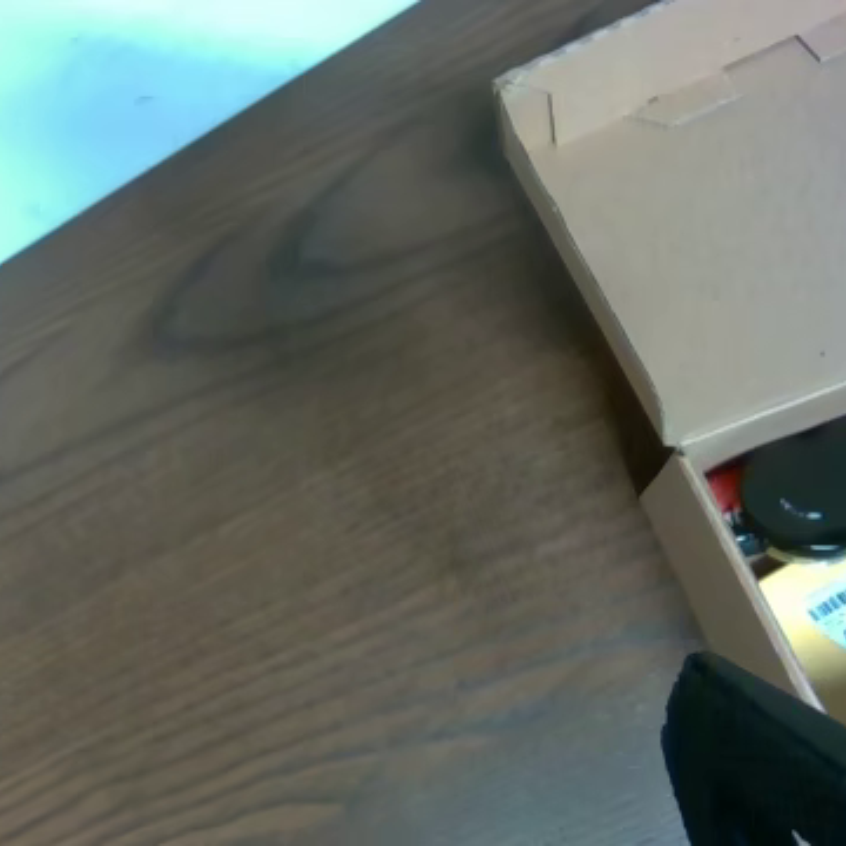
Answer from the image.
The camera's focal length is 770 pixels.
Q1. Could you estimate how far the box at pixel (781, 153) is from the fingertips of the gripper (m)?
A1. About 0.272 m straight-line.

